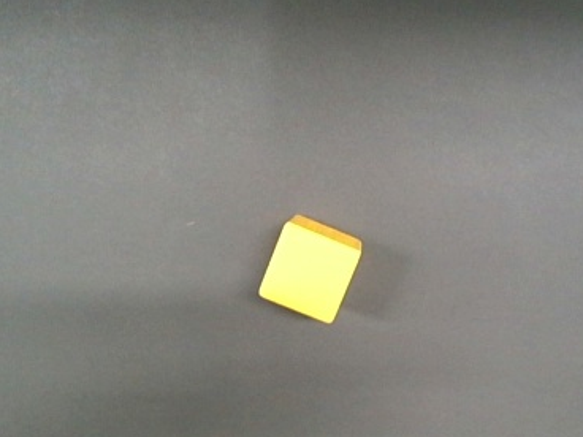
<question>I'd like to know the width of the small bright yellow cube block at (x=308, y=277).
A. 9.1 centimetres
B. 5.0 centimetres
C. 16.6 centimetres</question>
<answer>B</answer>
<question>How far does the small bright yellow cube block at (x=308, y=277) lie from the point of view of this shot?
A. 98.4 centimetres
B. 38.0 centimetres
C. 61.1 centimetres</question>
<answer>B</answer>
